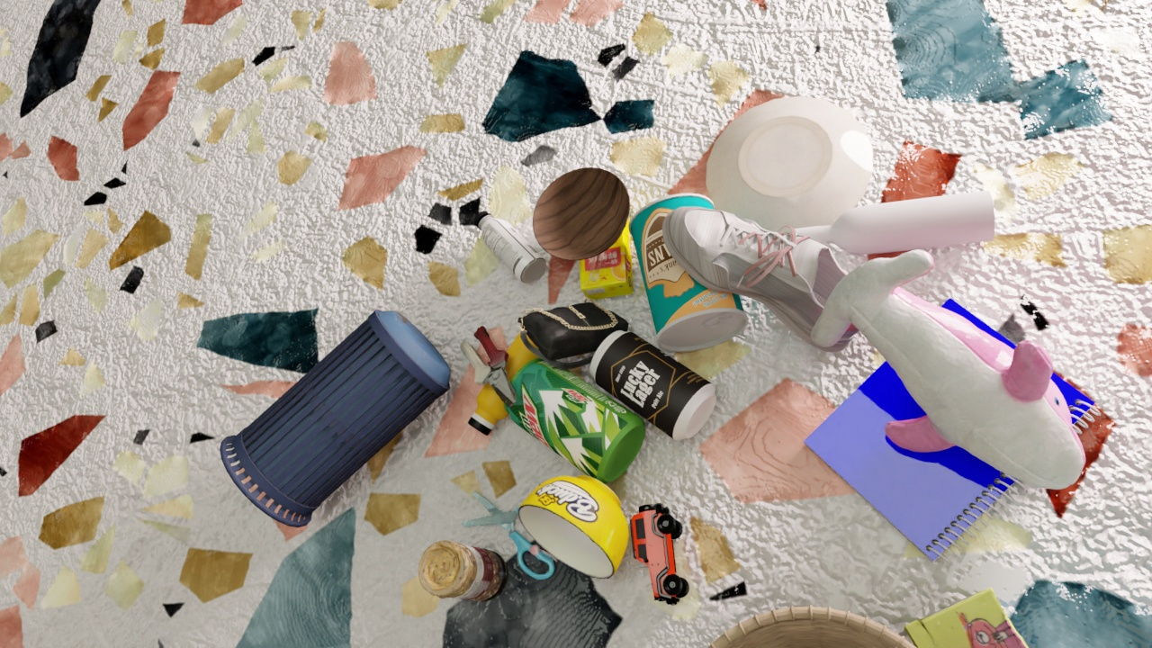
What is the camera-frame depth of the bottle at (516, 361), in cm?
96.8
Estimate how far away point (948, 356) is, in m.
0.69
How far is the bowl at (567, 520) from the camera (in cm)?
85.4
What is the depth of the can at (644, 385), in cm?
89.2
